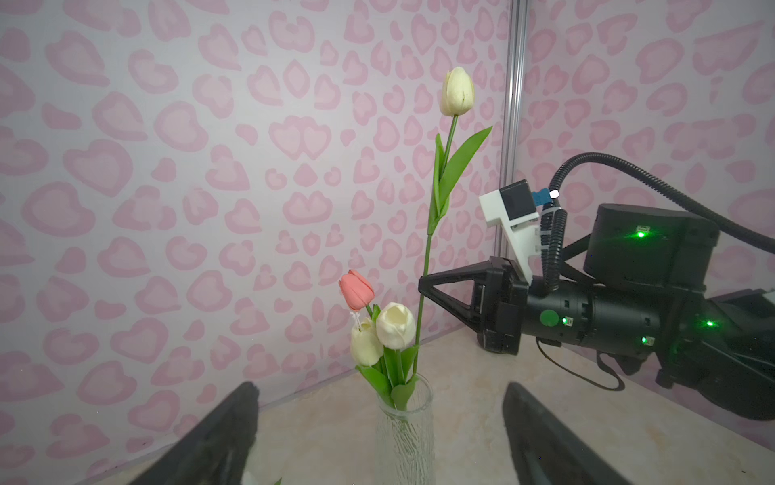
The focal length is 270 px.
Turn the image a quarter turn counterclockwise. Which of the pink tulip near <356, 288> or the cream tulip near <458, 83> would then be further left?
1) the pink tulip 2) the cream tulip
2) the cream tulip
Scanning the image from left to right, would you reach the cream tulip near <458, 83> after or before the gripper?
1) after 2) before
1) after
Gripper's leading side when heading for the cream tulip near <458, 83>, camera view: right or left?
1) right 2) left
1) right
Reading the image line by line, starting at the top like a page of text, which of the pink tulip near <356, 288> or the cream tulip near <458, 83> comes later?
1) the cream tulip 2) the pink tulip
2) the pink tulip
